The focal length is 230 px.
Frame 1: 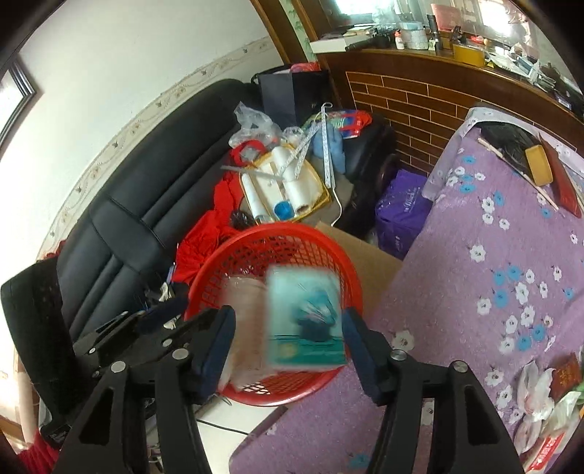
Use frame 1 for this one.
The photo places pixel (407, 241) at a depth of 81.1 cm.
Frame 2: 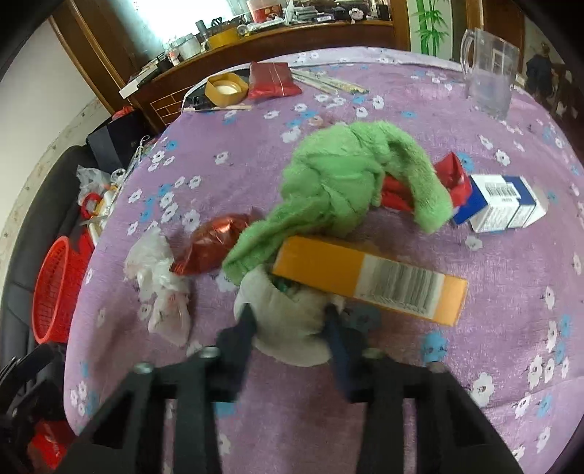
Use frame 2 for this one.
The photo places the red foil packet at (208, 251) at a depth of 15.9 cm.
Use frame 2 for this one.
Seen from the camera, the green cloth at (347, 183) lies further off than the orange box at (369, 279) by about 2.1 cm.
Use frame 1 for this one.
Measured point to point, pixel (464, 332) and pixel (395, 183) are 86.7 cm apart.
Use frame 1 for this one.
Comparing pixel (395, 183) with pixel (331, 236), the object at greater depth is pixel (395, 183).
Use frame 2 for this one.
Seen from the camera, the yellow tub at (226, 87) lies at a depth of 30.3 cm.
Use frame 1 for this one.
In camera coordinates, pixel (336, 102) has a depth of 92.3 cm.
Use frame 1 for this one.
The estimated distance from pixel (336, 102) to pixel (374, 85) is 28.3 cm.
